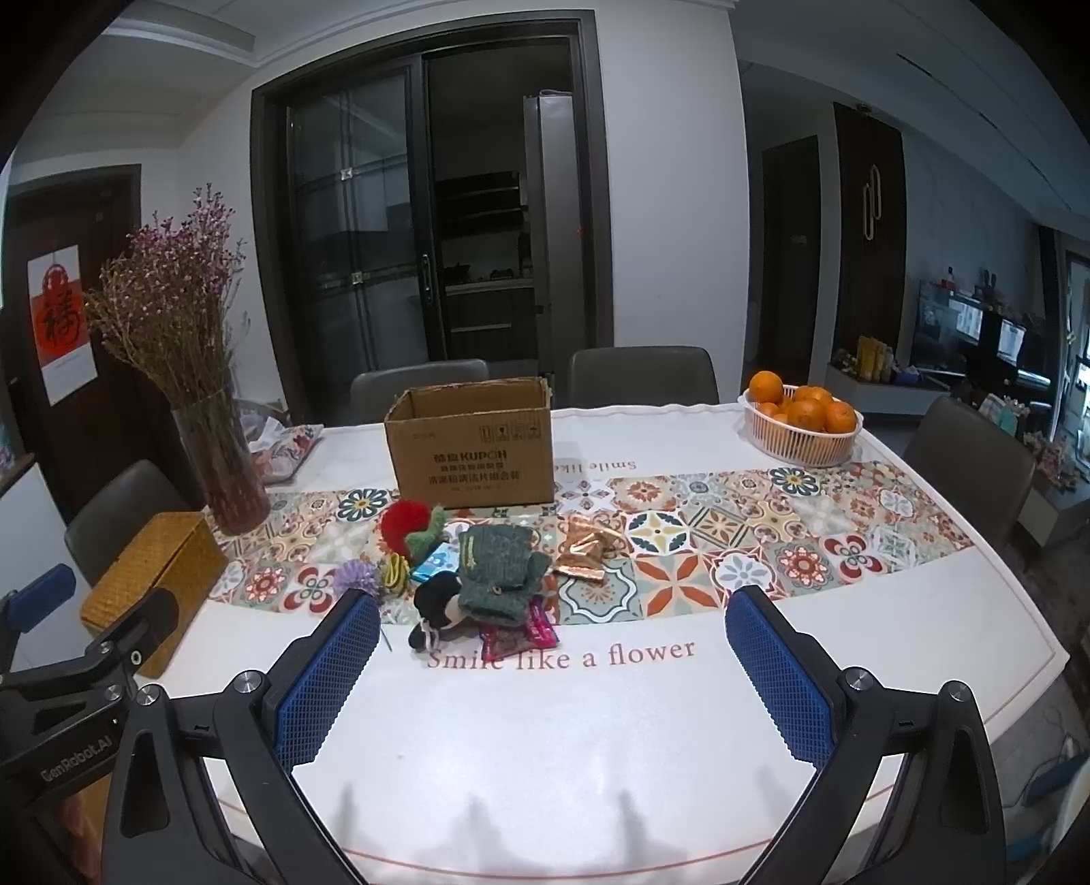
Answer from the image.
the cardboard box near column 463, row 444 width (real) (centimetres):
22.7
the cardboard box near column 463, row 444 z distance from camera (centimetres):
55.9
